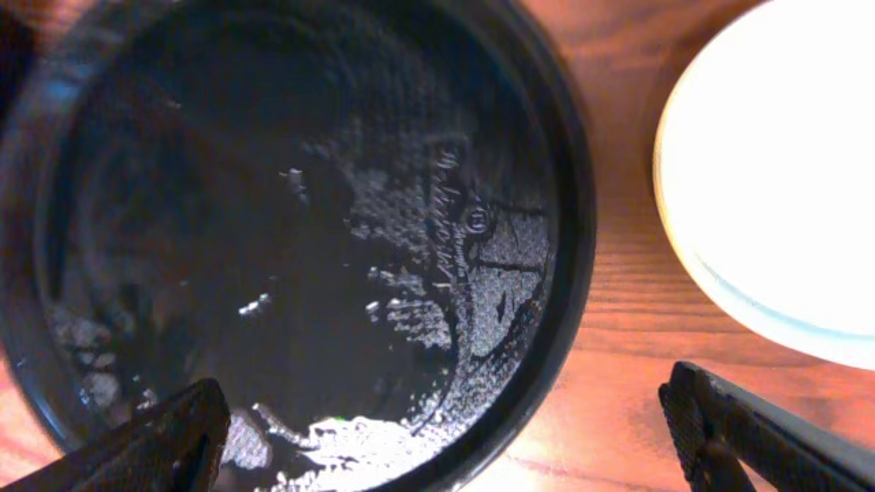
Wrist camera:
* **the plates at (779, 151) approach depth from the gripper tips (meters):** 0.164
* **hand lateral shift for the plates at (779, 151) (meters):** right 0.184
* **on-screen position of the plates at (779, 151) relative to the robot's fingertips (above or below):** above
